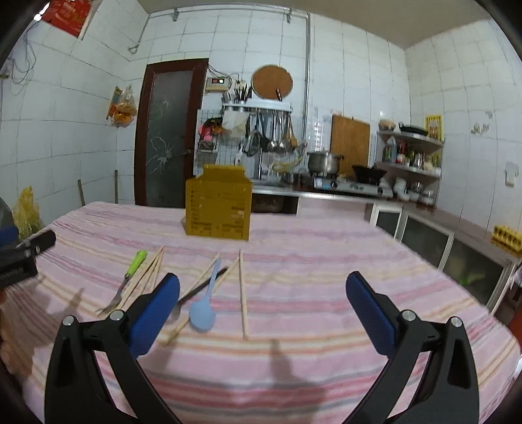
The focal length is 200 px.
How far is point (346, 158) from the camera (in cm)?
172.9
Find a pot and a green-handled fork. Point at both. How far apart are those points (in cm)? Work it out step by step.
Pot: pixel (325, 163), depth: about 135.2 cm
Green-handled fork: pixel (126, 280), depth: about 24.8 cm
Difference across the image: about 80.8 cm
Depth difference = 135.2 - 24.8 = 110.4 cm
Distance = sqrt(difference across the image^2 + depth difference^2) = sqrt(80.8^2 + 110.4^2) = 136.8 cm
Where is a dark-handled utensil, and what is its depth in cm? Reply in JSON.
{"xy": [197, 289], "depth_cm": 26.4}
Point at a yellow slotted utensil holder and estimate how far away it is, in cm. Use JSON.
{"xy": [219, 204], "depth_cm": 43.6}
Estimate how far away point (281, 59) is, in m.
1.45
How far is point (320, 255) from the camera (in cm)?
39.7
